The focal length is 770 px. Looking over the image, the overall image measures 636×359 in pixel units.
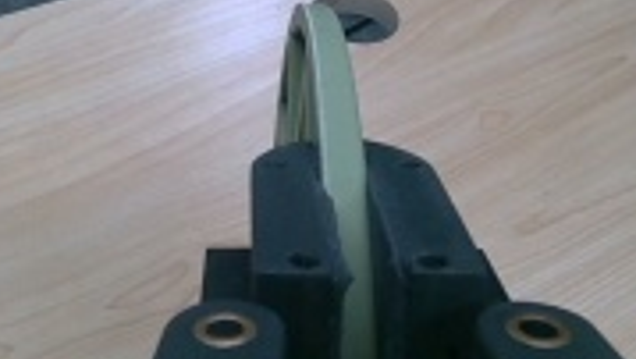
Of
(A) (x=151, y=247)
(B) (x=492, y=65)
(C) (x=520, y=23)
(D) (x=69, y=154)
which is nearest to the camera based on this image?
(A) (x=151, y=247)

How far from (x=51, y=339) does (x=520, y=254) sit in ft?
0.635

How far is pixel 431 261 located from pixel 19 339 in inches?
9.24

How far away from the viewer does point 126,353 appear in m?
0.279

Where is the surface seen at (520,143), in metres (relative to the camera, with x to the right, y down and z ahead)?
(0.096, -0.017, 0.379)

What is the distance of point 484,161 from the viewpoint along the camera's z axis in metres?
0.368

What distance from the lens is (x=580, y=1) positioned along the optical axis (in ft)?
1.529

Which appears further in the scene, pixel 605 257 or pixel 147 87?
pixel 147 87

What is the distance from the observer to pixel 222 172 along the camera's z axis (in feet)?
1.123

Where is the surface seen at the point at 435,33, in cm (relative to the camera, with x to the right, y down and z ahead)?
(6.3, -8.0, 42.9)

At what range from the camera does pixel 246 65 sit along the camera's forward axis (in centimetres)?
39.2

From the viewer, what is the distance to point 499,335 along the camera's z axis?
0.240ft

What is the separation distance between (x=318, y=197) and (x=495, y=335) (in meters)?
0.029

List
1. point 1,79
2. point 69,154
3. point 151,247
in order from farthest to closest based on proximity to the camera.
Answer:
point 1,79 → point 69,154 → point 151,247

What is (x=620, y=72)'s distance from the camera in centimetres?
42.5

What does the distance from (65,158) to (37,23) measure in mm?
99

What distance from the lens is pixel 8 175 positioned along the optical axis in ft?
1.067

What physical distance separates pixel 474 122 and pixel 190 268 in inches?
6.39

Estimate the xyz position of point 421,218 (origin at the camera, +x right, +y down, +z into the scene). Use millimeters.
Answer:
(12, 4, 90)

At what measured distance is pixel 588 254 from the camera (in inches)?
13.37

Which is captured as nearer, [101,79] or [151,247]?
[151,247]

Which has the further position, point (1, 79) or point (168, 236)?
point (1, 79)

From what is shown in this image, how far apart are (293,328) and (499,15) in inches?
15.61
